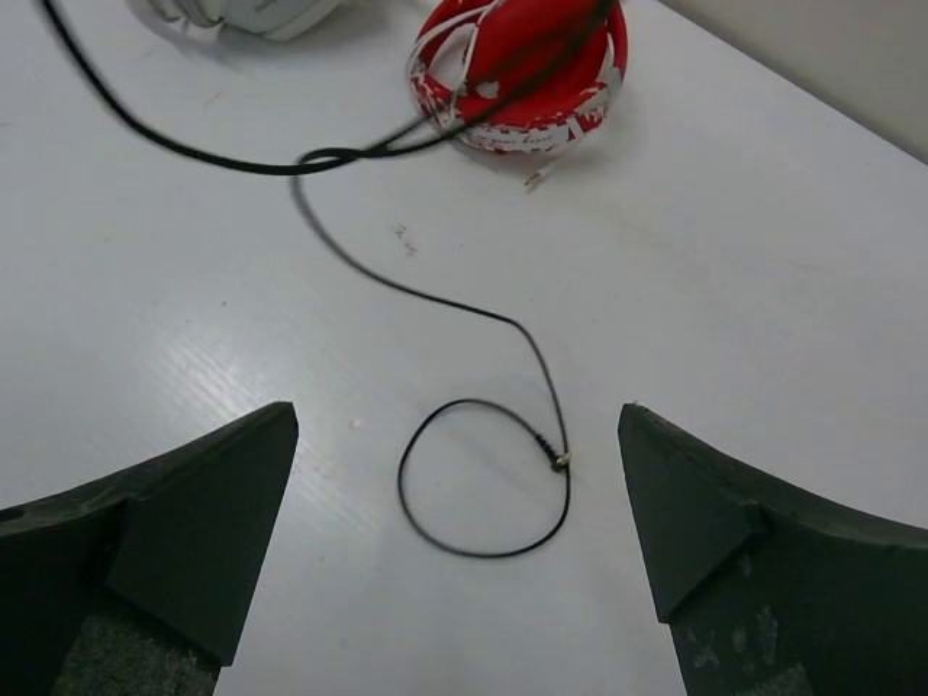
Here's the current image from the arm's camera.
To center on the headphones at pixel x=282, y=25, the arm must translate left.
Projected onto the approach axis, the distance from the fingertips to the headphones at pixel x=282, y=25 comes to 34.1 cm.
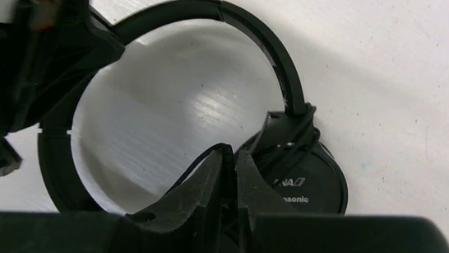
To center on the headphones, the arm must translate right.
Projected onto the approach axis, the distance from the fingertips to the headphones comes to 1.5 cm.
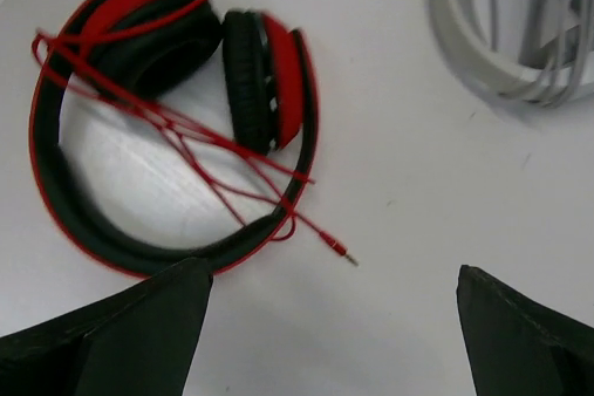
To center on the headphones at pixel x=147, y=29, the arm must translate left.
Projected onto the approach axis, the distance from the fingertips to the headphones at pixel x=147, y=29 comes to 14.7 cm.
